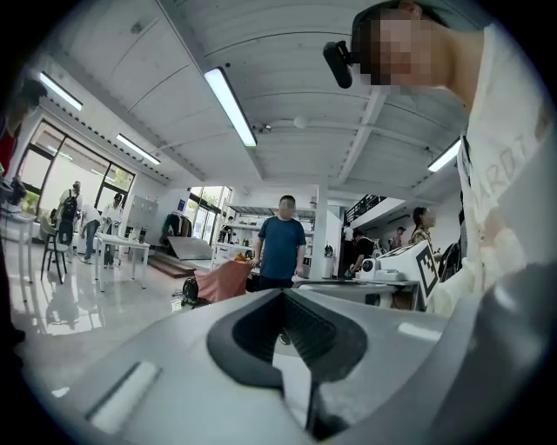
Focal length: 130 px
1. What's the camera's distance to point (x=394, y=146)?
1.57 metres
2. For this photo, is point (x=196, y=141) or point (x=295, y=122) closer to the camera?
point (x=295, y=122)
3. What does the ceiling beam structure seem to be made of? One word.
Metal
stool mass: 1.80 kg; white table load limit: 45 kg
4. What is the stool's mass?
1.80 kg
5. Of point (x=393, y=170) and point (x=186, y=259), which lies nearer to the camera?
point (x=393, y=170)
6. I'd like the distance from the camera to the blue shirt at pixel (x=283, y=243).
1.56 metres
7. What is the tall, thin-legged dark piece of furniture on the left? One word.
Stool
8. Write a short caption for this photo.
A wide-angle gripper view of several people in a bright, white workshop with tables and large windows.
